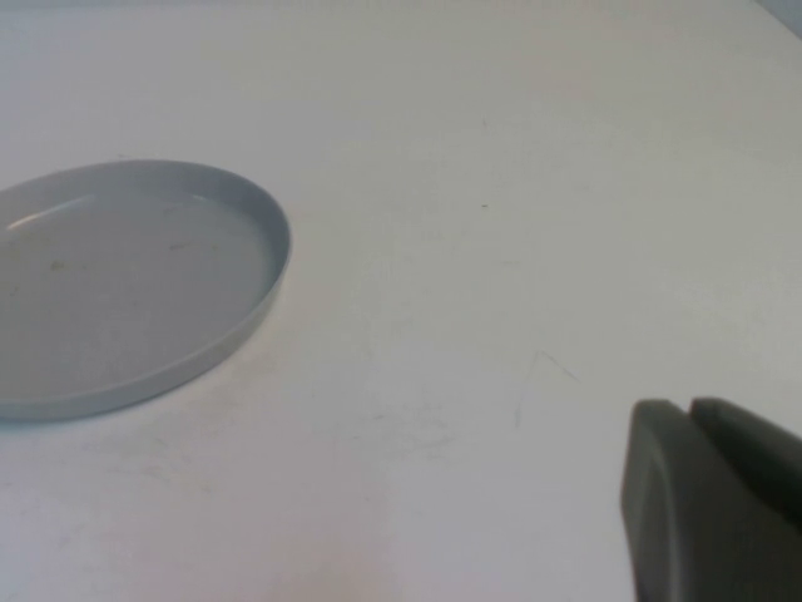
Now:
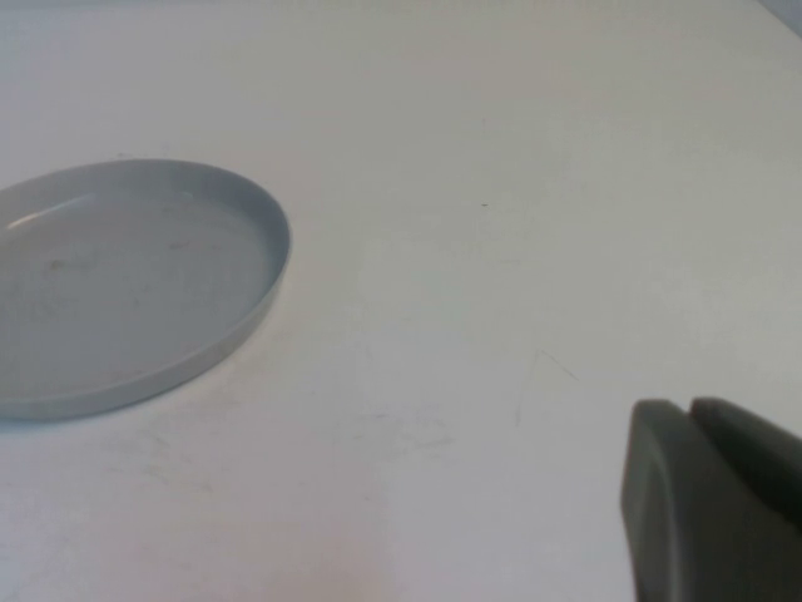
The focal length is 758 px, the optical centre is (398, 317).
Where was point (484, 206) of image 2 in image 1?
[484, 207]
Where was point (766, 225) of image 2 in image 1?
[766, 225]
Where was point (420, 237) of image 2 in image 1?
[420, 238]
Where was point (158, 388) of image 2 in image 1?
[158, 388]
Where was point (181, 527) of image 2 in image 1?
[181, 527]
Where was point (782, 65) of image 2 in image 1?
[781, 67]
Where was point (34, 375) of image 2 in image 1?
[34, 376]
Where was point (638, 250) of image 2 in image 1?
[638, 250]
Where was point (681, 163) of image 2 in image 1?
[680, 164]
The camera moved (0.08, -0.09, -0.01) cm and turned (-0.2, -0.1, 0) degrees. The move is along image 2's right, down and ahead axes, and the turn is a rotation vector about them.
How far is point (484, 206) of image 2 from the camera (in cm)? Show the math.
Same point in image 1: (484, 207)
Lens distortion: small
Without the rotation = (484, 207) rotated by (0.2, 0.1, 0) degrees = (485, 204)
Disparity in y = 204 - 206 = -2 px, too small to triangulate
Depth ≈ 48.8 cm
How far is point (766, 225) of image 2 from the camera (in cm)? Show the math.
Same point in image 1: (766, 225)
Lens distortion: small
Without the rotation = (766, 225) rotated by (0.2, 0.1, 0) degrees = (768, 222)
Disparity in y = 222 - 225 = -3 px, too small to triangulate
Depth ≈ 45.9 cm
